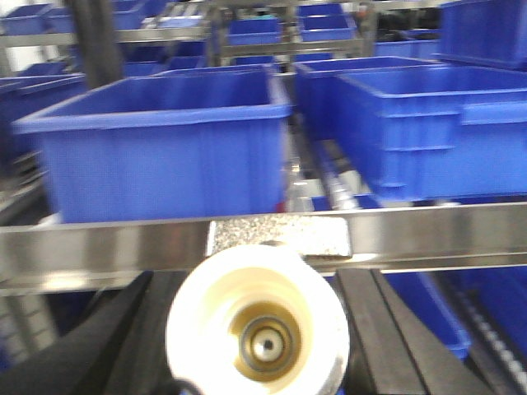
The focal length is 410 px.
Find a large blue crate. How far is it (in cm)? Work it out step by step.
Position in the image: (140, 148)
Edge pixels: (43, 151), (283, 138)
Size in the image = √((283 − 43)² + (151 − 138)²) = 240 px
Real size ≈ 31.5 cm
Distance from the camera = focal length × real size ÷ size in the image = 410 × 31.5 ÷ 240 = 53.8 cm
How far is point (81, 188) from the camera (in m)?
0.558
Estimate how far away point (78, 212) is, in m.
0.573
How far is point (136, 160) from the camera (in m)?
0.540
